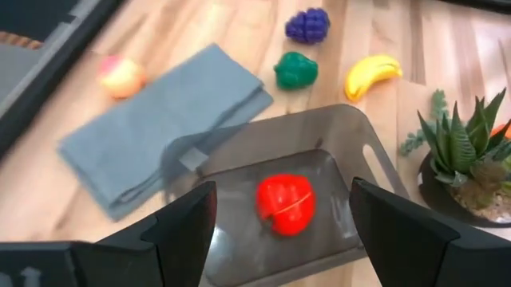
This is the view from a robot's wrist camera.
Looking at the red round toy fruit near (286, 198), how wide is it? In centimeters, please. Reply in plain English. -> The width across the red round toy fruit near (286, 198) works out to 5.5 centimeters.
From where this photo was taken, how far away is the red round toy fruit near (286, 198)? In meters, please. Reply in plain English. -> The range from the camera to the red round toy fruit near (286, 198) is 0.236 meters.
